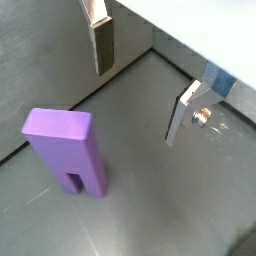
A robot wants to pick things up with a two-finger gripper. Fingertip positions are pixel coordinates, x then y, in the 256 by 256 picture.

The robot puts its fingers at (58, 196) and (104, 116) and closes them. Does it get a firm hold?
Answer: Yes

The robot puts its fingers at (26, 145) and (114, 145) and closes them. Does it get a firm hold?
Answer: Yes

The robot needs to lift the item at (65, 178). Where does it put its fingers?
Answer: [[26, 155], [111, 142]]

